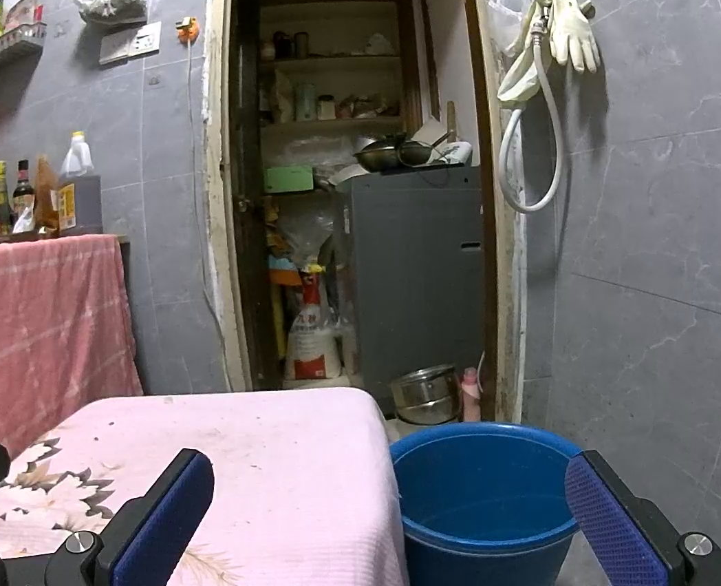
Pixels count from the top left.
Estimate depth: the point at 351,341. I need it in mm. 1669
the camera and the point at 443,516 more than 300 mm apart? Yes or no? Yes
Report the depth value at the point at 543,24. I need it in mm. 766
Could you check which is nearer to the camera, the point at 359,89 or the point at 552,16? point at 552,16
